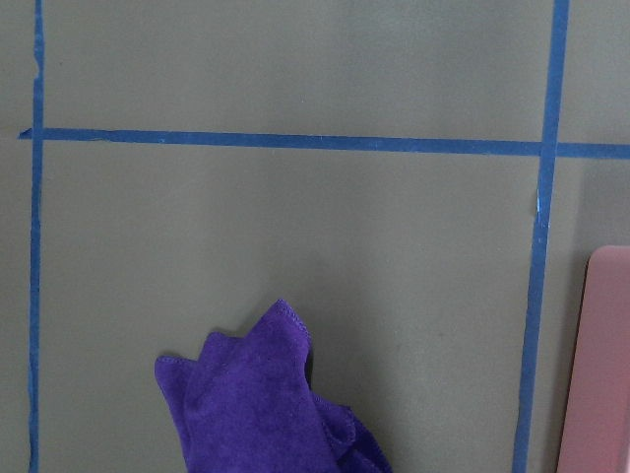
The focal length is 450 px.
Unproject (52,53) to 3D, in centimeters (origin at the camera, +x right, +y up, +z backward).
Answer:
(-21.5, 14.8, -37.1)

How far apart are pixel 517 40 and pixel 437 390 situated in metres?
0.256

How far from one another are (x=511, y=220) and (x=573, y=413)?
0.142 m

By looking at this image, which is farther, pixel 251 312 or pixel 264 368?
pixel 251 312

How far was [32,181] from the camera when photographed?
1.252 feet

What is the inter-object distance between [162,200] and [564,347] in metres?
0.320

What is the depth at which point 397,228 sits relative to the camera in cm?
33.6

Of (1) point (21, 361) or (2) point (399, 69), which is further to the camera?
(1) point (21, 361)

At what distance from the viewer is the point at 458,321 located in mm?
333

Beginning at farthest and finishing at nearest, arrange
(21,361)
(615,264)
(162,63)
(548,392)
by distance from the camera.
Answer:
(21,361)
(162,63)
(548,392)
(615,264)

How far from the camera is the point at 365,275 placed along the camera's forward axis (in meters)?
0.342

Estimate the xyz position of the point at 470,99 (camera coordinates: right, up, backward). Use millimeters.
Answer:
(109, 96, -322)

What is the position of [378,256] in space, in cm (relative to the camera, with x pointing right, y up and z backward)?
(4.7, -1.6, -34.0)

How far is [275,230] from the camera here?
0.351 m

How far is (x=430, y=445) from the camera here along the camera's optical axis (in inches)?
13.50

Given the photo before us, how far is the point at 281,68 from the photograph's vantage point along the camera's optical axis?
1.121 ft

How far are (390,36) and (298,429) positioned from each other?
0.283 m

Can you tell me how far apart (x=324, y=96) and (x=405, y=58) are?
0.063 metres

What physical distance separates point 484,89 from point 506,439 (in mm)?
253

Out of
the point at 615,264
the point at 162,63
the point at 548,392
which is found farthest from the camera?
the point at 162,63

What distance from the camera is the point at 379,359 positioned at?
345 mm

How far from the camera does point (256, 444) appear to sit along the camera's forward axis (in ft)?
1.067

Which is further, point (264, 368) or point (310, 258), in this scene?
point (310, 258)
